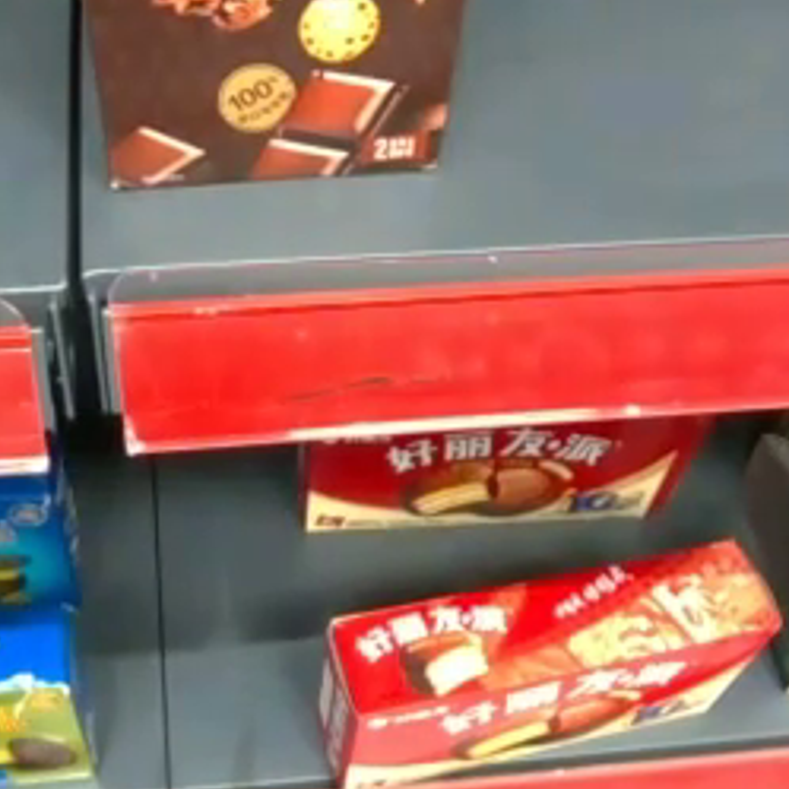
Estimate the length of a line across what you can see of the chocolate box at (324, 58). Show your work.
Actual size ≈ 10.2 cm
Edge pixels: (96, 58), (454, 58)
Size in the image = 454 - 96 = 358 px
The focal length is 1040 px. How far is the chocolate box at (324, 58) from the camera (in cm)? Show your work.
Depth = focal length * actual size / size in the image = 1040 * 10.2 / 358 = 29.6 cm
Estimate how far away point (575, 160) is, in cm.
32.2
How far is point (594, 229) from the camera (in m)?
0.30
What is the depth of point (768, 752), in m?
0.65
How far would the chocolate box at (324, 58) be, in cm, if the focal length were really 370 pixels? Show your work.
Depth = focal length * actual size / size in the image = 370 * 10.2 / 358 = 10.5 cm
